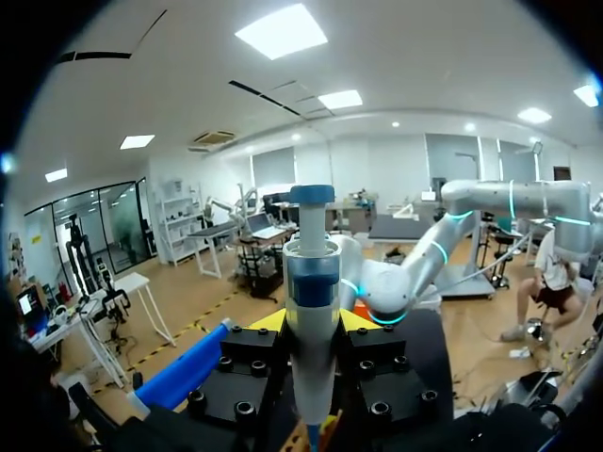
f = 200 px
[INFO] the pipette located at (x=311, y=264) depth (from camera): 8.1 cm
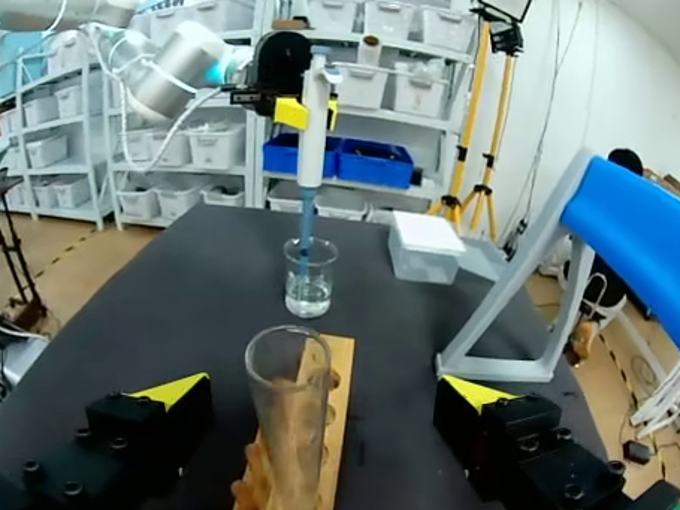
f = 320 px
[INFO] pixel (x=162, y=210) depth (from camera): 198.1 cm
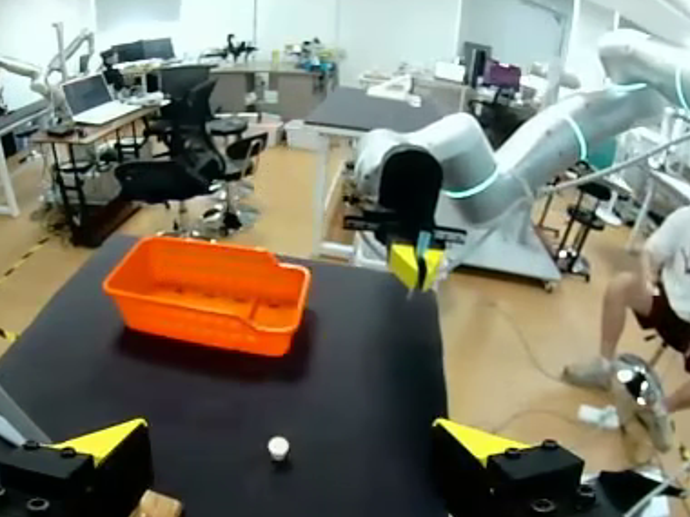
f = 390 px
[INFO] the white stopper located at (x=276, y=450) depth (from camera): 39.0 cm
